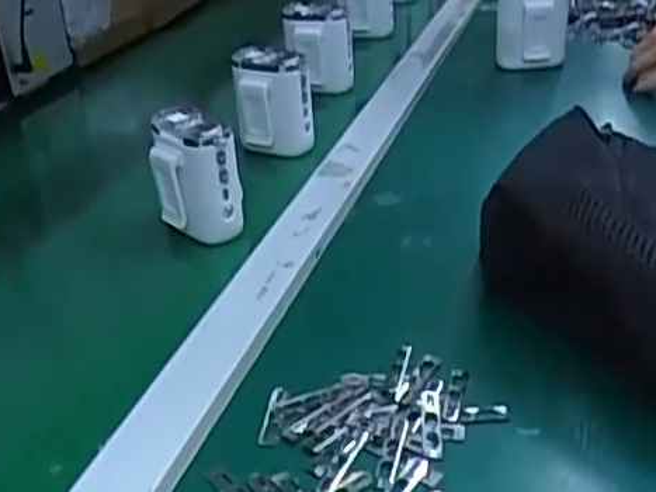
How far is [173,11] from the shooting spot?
1266 mm

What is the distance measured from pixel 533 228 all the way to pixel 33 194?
2.220 ft

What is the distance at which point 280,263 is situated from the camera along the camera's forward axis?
56.8 cm

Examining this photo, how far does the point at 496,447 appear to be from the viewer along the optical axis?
1.367 ft

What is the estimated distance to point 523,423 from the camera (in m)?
0.427

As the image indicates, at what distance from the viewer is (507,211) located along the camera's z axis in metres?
0.488

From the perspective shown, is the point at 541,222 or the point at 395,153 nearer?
the point at 541,222

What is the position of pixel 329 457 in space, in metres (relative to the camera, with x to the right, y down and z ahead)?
(0.001, 0.099, 0.414)

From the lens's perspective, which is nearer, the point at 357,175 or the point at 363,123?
the point at 357,175

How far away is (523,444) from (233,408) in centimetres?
14.3

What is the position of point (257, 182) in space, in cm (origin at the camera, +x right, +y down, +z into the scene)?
(-6.0, -5.5, 75.0)

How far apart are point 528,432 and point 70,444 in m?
0.468

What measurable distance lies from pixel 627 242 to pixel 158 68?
0.968 m

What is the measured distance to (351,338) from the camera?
22.01 inches

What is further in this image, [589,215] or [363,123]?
[363,123]

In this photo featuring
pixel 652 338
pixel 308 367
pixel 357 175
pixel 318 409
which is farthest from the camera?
pixel 357 175

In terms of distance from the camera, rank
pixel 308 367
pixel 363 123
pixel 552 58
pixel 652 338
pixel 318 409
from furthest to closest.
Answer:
1. pixel 552 58
2. pixel 363 123
3. pixel 308 367
4. pixel 318 409
5. pixel 652 338

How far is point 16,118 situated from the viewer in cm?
92.4

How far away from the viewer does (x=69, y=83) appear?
1046 millimetres

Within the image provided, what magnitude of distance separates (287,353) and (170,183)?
0.157m

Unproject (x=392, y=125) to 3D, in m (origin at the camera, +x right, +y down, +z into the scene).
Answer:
(0.058, -0.108, 0.793)

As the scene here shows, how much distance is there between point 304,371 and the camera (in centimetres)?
52.9

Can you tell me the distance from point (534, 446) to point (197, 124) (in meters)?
0.318
